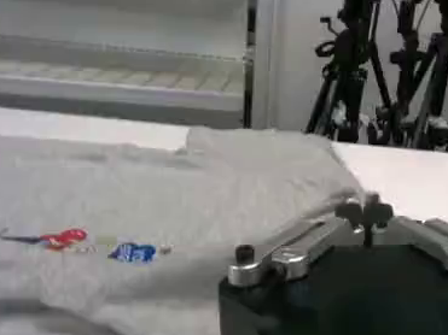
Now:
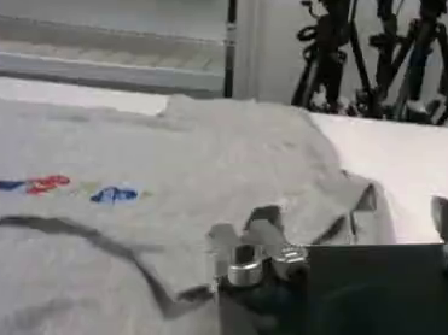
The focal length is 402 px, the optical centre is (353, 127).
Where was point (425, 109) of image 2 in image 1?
[447, 124]
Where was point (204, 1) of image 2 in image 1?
[222, 18]
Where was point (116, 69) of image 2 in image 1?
[136, 91]
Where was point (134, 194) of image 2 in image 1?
[152, 250]
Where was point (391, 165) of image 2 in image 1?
[421, 205]
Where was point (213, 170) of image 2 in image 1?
[234, 217]
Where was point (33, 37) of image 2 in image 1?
[56, 59]
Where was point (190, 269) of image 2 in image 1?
out of view
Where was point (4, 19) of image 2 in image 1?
[29, 41]
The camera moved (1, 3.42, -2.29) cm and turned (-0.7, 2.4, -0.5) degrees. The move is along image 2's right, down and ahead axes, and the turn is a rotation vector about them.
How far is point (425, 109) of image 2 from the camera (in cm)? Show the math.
In image 1: (447, 124)
Lens distortion: small
With the camera's turn undone = (447, 124) rotated by (0.7, -2.4, 0.5) degrees = (429, 120)
Disparity in y = 120 - 109 = 11 px
Pixels from centre = 120 - 127 = -7 px
Depth = (focal length × move down - pixels from centre × move ahead) / disparity = (402 × 3.42 - (-7) × (-2.29)) / 11 = (1374.84 - 16.03) / 11 = 1358.81 / 11 = 123.5 cm
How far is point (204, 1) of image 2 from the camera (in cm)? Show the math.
In image 1: (222, 18)
Lens distortion: small
With the camera's turn undone = (222, 18) rotated by (0.7, -2.4, 0.5) degrees = (204, 10)
Disparity in y = 10 - 1 = 9 px, too small to triangulate
Depth by eye ≈ 120.5 cm
